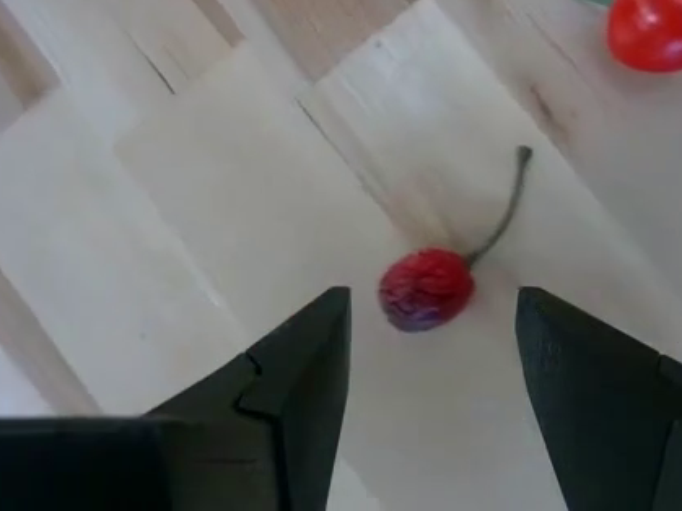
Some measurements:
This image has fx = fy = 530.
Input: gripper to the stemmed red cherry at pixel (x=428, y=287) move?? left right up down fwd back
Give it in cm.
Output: left 0.3 centimetres, up 0.1 centimetres, forward 1.1 centimetres
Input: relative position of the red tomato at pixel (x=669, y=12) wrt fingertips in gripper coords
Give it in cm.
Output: right 4.7 centimetres, up 5.9 centimetres, forward 2.1 centimetres
